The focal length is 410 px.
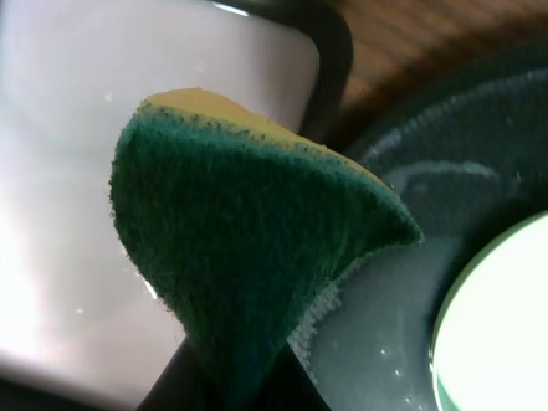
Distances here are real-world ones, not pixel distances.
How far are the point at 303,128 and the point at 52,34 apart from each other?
141 millimetres

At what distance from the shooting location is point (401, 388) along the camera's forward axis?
262mm

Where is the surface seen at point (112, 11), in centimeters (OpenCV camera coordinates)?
(-8.3, -10.0, 19.9)

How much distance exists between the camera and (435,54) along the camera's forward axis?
221 mm

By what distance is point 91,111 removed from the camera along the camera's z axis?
0.687 feet

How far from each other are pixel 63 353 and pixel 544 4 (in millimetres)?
335

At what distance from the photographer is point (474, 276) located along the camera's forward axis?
247mm

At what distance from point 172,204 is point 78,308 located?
20.3 cm

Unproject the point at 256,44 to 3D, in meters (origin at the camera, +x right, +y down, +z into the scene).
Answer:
(-0.009, -0.084, 0.208)

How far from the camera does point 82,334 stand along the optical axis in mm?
239

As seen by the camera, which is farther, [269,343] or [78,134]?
[78,134]

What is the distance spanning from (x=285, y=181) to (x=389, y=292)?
196 mm

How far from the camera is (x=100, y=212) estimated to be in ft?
0.73

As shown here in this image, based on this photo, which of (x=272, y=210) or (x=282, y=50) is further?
(x=282, y=50)

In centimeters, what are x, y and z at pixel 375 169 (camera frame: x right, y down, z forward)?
(5.4, -2.0, 22.5)

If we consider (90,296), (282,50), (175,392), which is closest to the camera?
(175,392)

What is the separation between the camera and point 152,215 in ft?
0.23

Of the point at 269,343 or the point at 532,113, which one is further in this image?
the point at 532,113

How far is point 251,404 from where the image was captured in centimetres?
7.2

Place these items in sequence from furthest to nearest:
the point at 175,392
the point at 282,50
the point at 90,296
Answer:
the point at 90,296, the point at 282,50, the point at 175,392

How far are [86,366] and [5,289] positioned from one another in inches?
2.72

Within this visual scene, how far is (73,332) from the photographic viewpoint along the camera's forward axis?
0.783ft

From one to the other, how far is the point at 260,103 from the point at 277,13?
0.148ft
